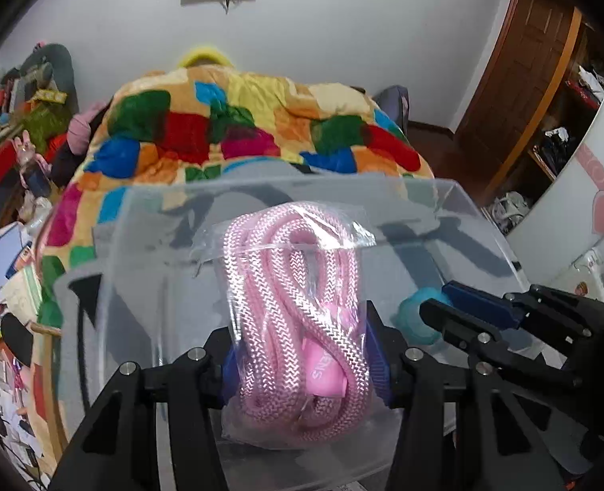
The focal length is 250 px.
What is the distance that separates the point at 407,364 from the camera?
0.071 meters

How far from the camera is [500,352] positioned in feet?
0.245

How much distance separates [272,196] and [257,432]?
5.10 inches

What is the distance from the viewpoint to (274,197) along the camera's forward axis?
0.488 ft

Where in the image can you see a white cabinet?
(578,195)

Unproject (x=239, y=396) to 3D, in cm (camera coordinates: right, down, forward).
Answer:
(-2.6, 6.2, 8.4)

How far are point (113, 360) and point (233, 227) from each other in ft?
0.275

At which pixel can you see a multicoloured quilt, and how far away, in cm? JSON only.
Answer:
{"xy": [243, 123], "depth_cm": 56.0}

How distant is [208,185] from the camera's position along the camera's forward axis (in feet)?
0.431

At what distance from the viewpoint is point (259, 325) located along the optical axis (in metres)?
0.093

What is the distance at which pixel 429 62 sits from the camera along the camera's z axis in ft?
4.212

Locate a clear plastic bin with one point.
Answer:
[458, 195]

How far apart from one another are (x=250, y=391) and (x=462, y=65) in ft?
7.879

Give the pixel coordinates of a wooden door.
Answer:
(522, 87)

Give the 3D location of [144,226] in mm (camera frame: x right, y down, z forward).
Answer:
(-99, -12, 130)

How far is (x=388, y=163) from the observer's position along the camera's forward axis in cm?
52.0

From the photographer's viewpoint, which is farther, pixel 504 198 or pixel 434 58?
pixel 434 58

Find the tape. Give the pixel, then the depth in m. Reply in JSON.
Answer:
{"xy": [413, 328], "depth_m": 0.139}

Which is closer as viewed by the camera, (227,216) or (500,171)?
(227,216)

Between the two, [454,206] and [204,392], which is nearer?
[204,392]

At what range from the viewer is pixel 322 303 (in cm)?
10.2

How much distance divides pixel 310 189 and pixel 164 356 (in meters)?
0.144
